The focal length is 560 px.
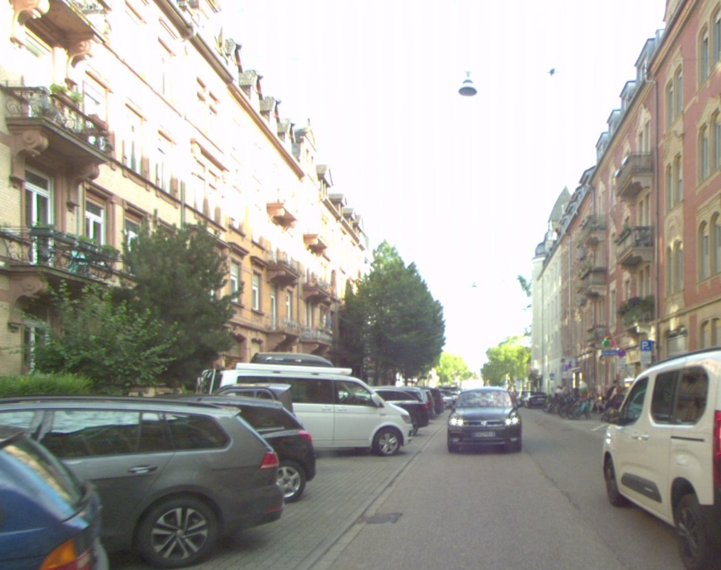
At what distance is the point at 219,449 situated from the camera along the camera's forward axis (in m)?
5.38

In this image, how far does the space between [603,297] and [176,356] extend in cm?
2786

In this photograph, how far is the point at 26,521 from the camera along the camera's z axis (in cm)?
271

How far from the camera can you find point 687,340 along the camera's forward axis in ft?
67.5

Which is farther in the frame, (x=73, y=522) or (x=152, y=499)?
(x=152, y=499)

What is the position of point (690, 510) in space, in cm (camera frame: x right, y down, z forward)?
(280, 186, 411)

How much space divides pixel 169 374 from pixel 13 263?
14.5 feet

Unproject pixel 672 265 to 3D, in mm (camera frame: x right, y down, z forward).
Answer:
(13427, -959, 22769)

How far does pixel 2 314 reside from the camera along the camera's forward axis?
15.8 metres

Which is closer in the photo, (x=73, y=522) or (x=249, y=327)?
(x=73, y=522)

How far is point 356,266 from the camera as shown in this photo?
185ft

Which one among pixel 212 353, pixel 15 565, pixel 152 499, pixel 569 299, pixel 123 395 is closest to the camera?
pixel 15 565

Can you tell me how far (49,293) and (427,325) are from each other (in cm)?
3057

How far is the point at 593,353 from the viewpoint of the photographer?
3672 centimetres

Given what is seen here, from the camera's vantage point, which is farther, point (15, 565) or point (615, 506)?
point (615, 506)

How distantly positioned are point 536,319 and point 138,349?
207 ft

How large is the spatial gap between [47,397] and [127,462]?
26.3 ft

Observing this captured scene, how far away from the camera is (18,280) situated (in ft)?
52.7

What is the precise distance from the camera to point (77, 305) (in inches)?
705

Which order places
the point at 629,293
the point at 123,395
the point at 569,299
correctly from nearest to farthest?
1. the point at 123,395
2. the point at 629,293
3. the point at 569,299

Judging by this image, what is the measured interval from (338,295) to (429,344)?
29.4ft

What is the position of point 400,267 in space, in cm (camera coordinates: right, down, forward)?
(353, -122, 4552)

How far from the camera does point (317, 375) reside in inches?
505
